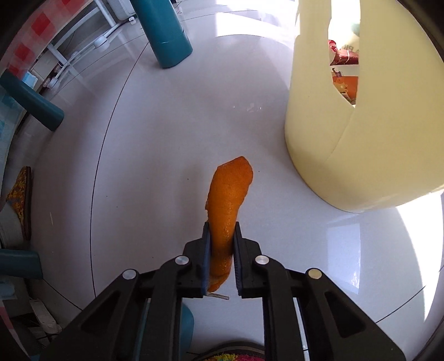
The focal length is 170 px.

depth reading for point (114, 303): 1.7 in.
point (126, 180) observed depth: 9.2 in.
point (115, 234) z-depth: 8.5 in.
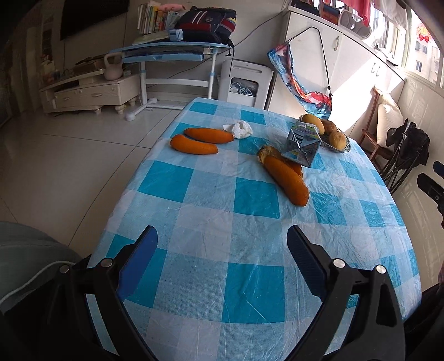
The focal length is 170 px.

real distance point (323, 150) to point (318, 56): 40.4 in.
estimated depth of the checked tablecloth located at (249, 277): 5.2 in.
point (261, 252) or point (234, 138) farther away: Point (234, 138).
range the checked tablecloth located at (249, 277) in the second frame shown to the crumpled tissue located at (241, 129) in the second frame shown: 9.1 in.
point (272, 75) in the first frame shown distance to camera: 9.8 in.
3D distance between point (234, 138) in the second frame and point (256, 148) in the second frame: 1.7 in.
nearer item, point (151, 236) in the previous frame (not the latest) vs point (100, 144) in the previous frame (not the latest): Point (151, 236) in the previous frame (not the latest).
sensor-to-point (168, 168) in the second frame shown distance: 8.4 in.
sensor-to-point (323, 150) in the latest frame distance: 12.2 in.
